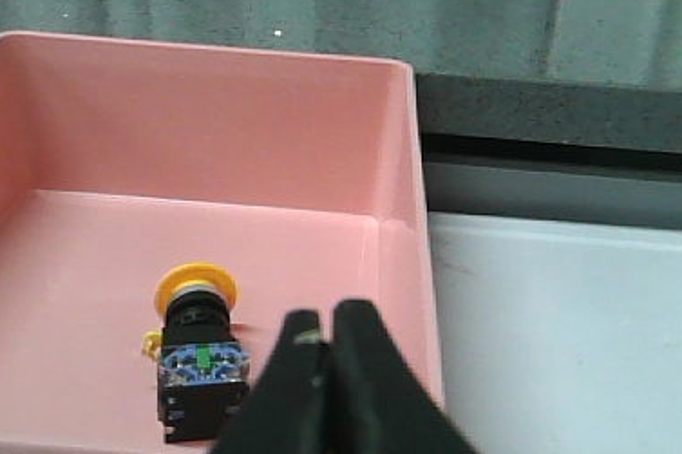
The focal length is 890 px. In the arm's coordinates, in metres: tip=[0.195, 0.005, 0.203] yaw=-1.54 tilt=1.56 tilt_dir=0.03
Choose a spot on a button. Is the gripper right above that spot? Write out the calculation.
Button: pixel (201, 353)
Where the gripper would land: below the image
Gap right in the image ~ -0.044 m
Gap up in the image ~ 0.214 m
Image right, in the arm's axes = (cos(yaw), sin(yaw)) = (cos(-1.54), sin(-1.54)) = (0.031, -1.000)
Image up, in the arm's axes = (-sin(yaw), cos(yaw)) = (1.000, 0.031)
Move = gap right * image right + gap up * image up = -0.044 * (0.031, -1.000) + 0.214 * (1.000, 0.031) = (0.213, 0.051) m
New position = tip + move = (0.195, 0.005) + (0.213, 0.051) = (0.408, 0.056) m
Length of the move = sqrt(0.213**2 + 0.051**2) = 0.219 m
Lined up (within 0.02 m)? 0.219 >= 0.02, so no
